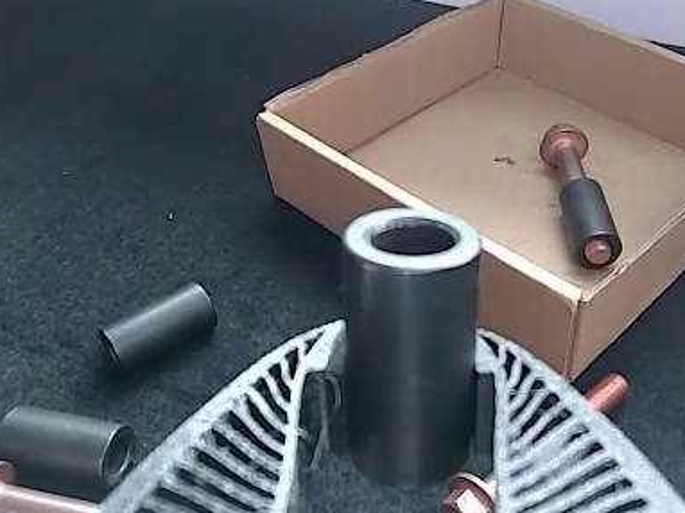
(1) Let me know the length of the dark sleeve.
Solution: roughly 4.2 cm
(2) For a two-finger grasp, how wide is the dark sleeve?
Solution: roughly 1.9 cm
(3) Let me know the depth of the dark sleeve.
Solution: roughly 11.1 cm
